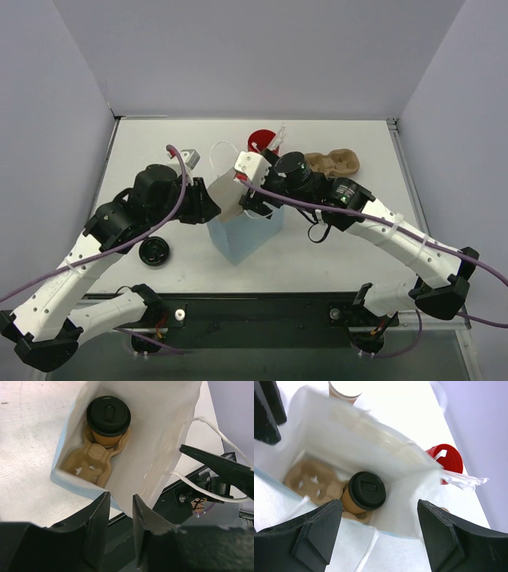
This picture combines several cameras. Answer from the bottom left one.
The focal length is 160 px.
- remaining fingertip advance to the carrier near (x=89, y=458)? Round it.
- roughly 7 inches
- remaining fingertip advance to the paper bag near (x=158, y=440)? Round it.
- roughly 5 inches
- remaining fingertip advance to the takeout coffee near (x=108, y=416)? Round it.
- roughly 8 inches
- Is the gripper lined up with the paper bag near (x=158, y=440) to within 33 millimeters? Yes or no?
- no
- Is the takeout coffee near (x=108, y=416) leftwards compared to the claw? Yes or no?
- yes
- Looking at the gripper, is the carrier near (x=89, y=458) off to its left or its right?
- left
